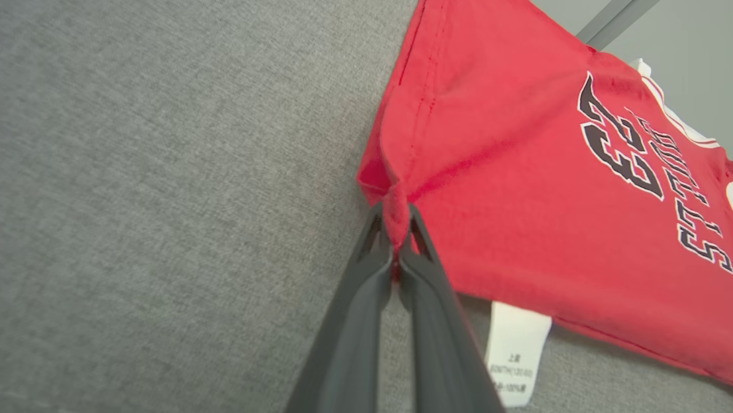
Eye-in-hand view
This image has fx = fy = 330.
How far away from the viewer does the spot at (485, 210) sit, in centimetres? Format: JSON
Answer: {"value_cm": 14.0}
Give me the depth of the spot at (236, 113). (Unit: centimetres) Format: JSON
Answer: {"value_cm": 11.6}
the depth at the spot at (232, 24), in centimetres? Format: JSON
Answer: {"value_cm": 12.9}
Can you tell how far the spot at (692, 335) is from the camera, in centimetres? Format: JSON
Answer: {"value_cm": 15.0}
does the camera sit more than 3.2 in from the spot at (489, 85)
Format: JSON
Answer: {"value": true}
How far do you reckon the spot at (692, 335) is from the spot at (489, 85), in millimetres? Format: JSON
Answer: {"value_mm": 168}
